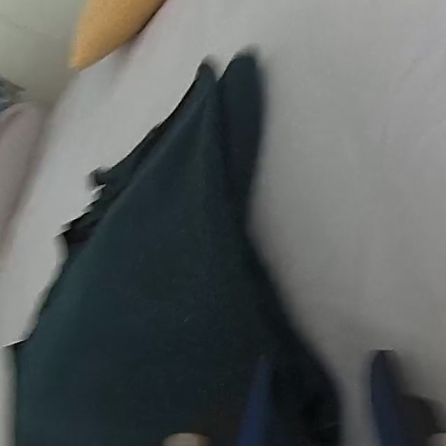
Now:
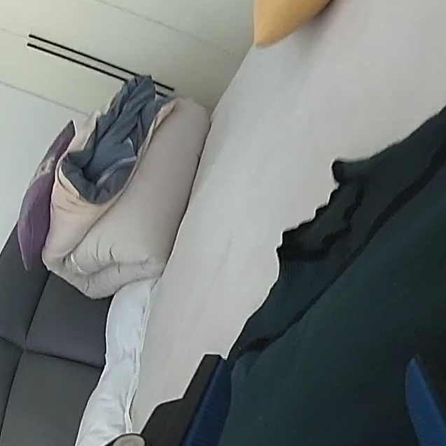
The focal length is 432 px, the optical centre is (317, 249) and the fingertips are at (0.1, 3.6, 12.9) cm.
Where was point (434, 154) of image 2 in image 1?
[130, 171]
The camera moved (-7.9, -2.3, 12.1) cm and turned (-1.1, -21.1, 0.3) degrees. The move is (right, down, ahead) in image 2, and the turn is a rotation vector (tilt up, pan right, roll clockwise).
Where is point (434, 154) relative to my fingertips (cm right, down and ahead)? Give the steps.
Same point in image 1: (130, 171)
Lens distortion: too large to triangulate
Depth ≈ 20.4 cm
Right of the camera ≈ 5.8 cm
Down from the camera ≈ -4.7 cm
Offset = (right, down, depth) - fingertips = (5.8, -4.7, 20.4) - (0.1, 3.6, 12.9) = (5.7, -8.3, 7.5) cm
Between the fingers? no
